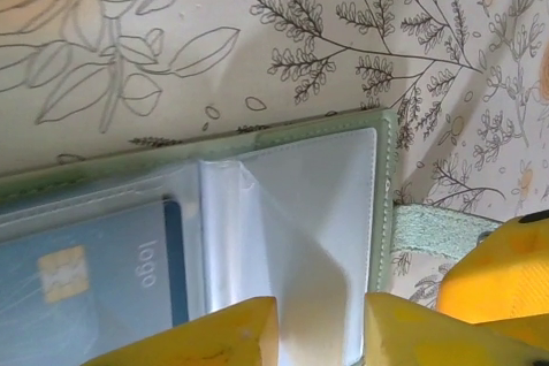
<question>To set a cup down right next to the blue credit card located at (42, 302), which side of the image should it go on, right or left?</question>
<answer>left</answer>
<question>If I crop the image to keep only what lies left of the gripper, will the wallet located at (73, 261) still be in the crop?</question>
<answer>yes</answer>
